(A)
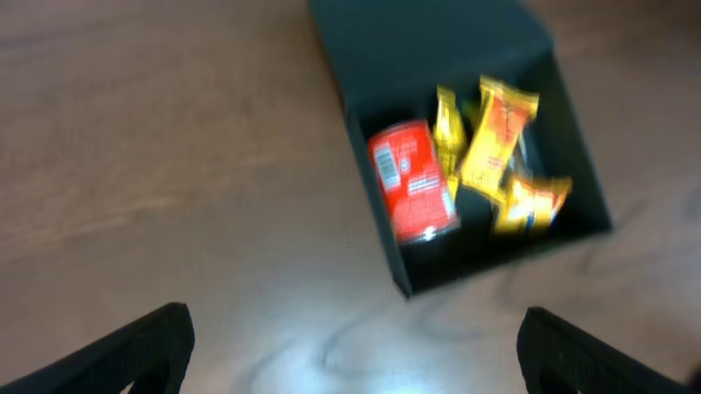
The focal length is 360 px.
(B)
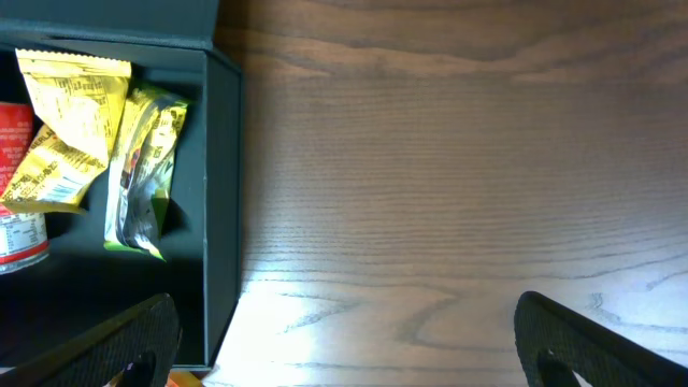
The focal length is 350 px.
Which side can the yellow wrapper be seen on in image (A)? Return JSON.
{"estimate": "right"}
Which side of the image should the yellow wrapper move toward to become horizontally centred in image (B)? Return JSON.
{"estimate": "right"}
